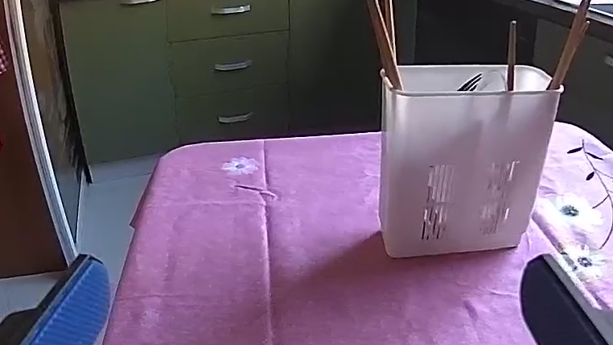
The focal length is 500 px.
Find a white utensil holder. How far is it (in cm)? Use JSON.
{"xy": [463, 160], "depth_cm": 38.0}
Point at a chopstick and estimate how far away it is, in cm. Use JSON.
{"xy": [580, 18], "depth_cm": 33.1}
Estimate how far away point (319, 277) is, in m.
0.404
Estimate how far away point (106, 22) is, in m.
1.674
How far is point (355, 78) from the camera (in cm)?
214.0
